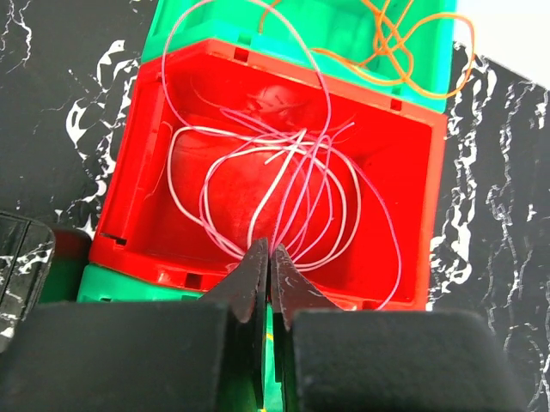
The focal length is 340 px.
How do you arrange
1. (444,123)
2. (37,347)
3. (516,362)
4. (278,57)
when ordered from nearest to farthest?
(37,347) → (278,57) → (444,123) → (516,362)

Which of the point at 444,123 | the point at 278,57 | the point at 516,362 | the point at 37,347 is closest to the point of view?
the point at 37,347

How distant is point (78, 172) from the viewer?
21.3 centimetres

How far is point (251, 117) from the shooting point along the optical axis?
0.725 feet

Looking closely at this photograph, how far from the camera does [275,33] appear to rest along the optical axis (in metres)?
0.257

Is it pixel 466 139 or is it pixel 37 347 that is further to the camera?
pixel 466 139

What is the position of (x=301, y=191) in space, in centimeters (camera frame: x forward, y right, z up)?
(24.8, 1.8, 1.3)

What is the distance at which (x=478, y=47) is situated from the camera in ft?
1.009

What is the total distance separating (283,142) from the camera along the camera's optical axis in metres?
0.239

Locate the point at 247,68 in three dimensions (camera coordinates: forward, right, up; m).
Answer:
(0.167, -0.014, 0.071)

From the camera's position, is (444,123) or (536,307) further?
(536,307)

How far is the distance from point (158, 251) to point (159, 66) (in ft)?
0.371

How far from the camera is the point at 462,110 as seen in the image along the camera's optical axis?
0.985 feet

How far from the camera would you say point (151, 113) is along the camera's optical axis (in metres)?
0.187

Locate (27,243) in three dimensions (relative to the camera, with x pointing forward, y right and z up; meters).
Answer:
(0.201, -0.151, -0.021)

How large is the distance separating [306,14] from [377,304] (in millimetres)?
226

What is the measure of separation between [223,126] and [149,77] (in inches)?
2.37

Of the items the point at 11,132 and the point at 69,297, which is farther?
the point at 11,132

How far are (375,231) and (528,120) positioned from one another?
8.89 inches

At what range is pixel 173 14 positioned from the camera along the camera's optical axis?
203mm

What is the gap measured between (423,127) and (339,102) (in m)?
0.053

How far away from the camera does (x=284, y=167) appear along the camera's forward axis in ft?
0.805

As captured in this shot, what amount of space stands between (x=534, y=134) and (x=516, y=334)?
0.188 m
